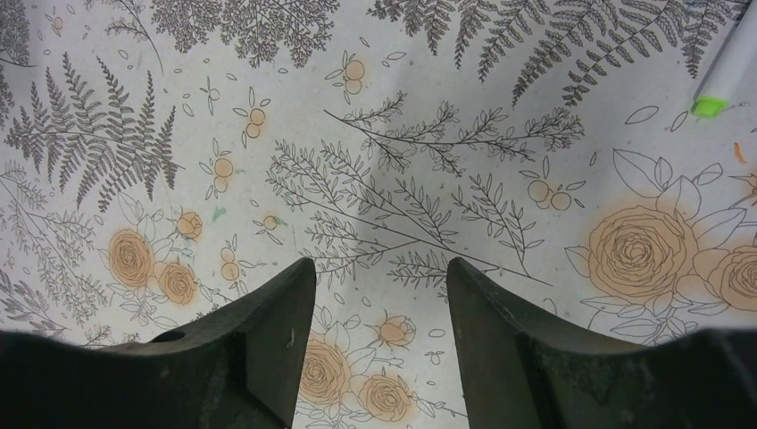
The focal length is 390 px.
Please indicate whether the robot's gripper is to the left or right of the pen @ (732, 71) in the image.
Answer: left
To line up with the bright green cap @ (711, 105), should the gripper sidestep left or right?
Answer: right
i'm wondering: would 11 cm forward take the fingertips past the pen @ (732, 71)? Yes or no?
Answer: yes
